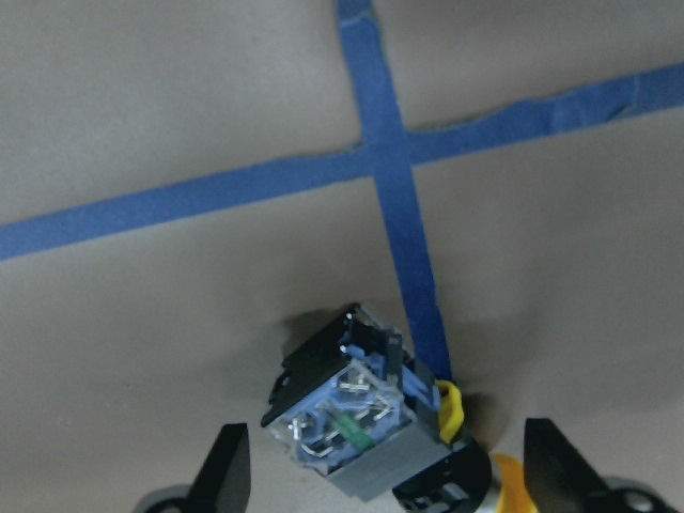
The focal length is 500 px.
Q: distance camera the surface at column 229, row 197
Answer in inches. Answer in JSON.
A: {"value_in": 5.2}
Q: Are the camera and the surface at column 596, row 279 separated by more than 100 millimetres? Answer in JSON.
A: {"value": true}
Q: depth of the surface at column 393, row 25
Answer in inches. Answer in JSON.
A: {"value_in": 4.4}
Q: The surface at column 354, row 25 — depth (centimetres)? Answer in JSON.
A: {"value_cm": 11.3}
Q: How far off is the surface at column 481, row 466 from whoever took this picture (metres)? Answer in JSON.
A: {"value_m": 0.138}
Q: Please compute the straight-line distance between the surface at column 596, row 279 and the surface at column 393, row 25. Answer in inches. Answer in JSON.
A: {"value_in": 3.4}
